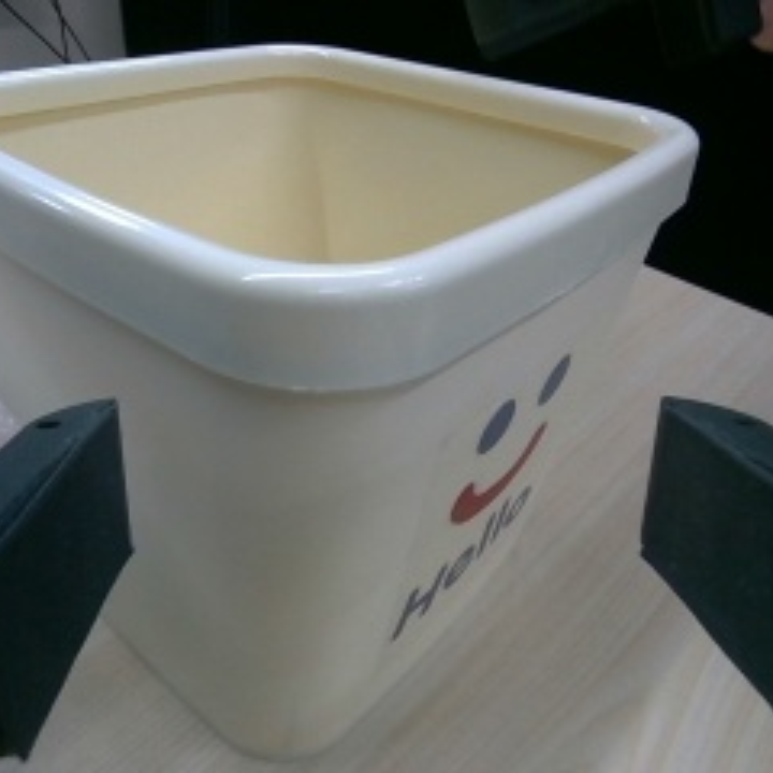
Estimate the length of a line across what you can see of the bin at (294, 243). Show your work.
Actual size ≈ 22.4 cm
Edge pixels: (284, 45), (355, 718)
Apparent size = √((355 - 284)² + (718 - 45)²) = 677 px
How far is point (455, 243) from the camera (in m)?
0.11
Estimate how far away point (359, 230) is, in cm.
27.5
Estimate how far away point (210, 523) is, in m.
0.14
